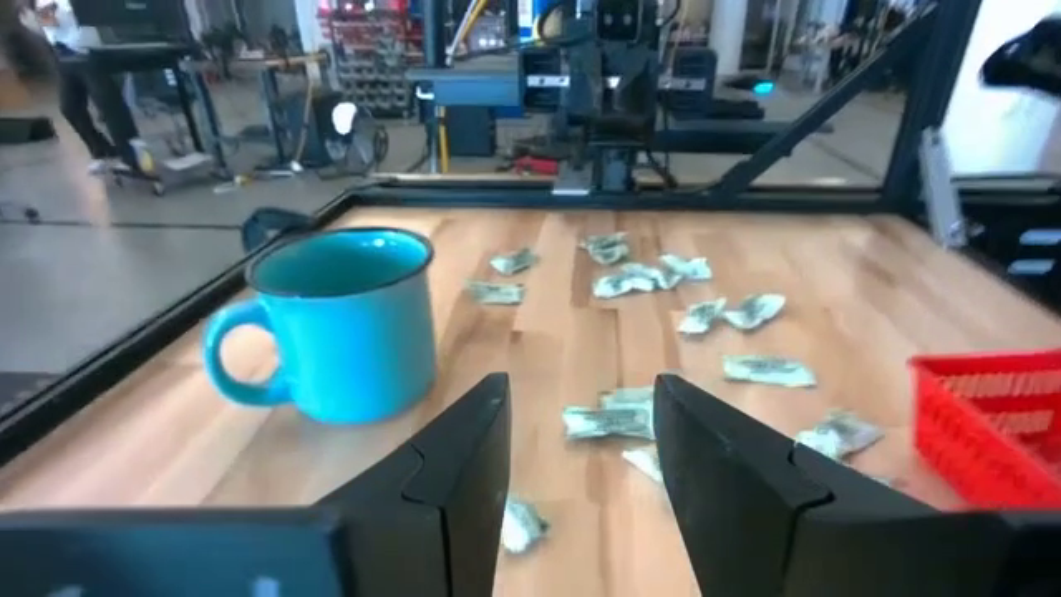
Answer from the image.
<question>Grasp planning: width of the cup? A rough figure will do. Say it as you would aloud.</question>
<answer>One hundred twenty-six millimetres</answer>
